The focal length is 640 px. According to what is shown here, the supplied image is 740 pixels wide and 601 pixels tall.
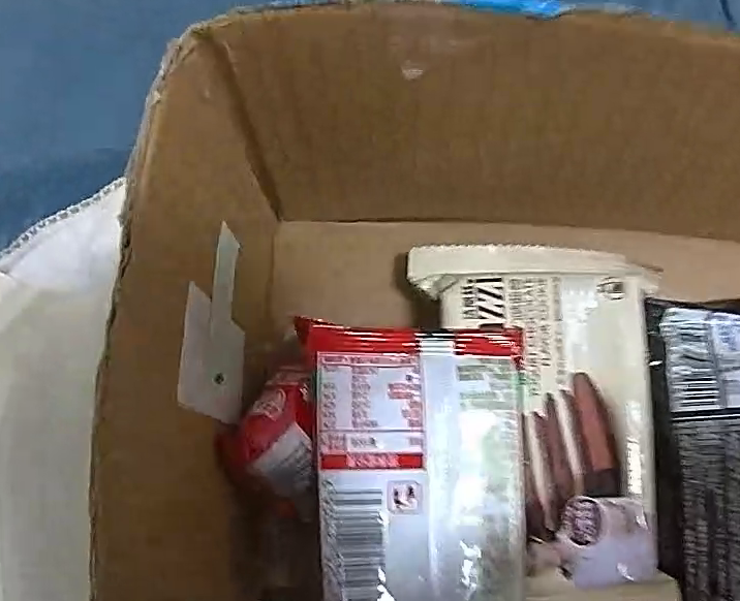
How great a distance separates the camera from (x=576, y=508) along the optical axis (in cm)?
15.7

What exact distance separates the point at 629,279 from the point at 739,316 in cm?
4.7

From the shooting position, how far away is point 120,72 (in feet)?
2.032

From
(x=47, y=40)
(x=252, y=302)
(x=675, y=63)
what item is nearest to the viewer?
(x=675, y=63)

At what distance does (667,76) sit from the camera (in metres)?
0.131

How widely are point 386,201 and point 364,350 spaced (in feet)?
0.177

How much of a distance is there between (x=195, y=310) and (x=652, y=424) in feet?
0.421

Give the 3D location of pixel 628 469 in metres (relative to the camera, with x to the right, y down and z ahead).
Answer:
(0.071, 0.044, 0.160)

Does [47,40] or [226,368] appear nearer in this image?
[226,368]

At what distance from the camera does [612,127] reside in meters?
0.153

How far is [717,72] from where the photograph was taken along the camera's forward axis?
12.6 cm

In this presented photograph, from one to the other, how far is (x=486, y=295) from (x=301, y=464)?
0.217ft

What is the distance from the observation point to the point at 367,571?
144 mm

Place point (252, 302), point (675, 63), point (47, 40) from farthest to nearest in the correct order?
point (47, 40) → point (252, 302) → point (675, 63)

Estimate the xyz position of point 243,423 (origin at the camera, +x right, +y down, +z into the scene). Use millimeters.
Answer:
(-32, 30, 157)

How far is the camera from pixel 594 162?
0.555 feet

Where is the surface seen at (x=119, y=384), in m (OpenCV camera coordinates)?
(-0.044, 0.013, 0.104)

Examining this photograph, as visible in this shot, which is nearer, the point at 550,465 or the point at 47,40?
the point at 550,465

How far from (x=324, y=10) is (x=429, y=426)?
0.330ft

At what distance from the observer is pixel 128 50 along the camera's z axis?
0.629m

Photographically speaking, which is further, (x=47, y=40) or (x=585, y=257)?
(x=47, y=40)

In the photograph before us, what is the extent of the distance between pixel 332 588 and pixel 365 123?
11.4 cm

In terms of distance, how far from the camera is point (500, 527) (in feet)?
0.493
